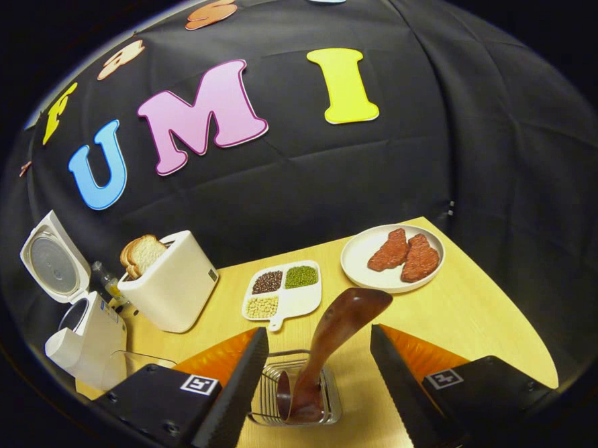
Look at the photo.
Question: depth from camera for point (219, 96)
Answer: It's roughly 44.6 cm from the lens.

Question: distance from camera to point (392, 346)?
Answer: I'd say 9.8 cm.

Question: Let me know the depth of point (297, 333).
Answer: The camera is 29.2 cm from point (297, 333).

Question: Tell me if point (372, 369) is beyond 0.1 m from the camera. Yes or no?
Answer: Yes.

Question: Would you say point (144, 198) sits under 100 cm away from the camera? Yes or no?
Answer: Yes.

